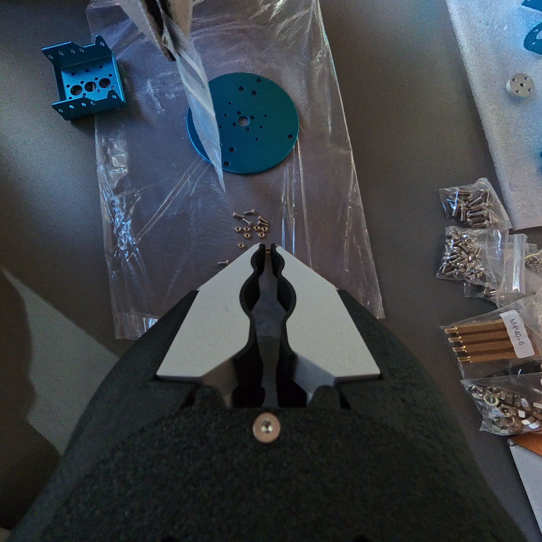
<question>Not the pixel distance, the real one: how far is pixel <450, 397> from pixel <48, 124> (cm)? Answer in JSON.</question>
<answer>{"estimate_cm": 32.6}</answer>
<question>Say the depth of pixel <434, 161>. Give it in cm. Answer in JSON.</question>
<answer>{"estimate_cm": 17.1}</answer>
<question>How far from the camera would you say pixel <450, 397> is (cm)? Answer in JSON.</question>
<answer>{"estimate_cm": 14.9}</answer>
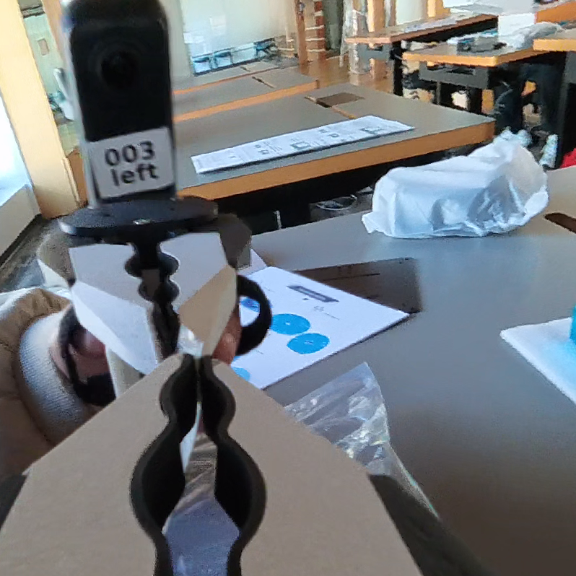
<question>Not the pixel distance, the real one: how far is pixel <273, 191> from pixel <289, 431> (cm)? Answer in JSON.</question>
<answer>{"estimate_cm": 114.7}</answer>
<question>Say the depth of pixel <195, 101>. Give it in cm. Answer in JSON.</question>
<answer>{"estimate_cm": 306.2}</answer>
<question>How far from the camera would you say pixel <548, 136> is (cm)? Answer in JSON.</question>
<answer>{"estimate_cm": 330.0}</answer>
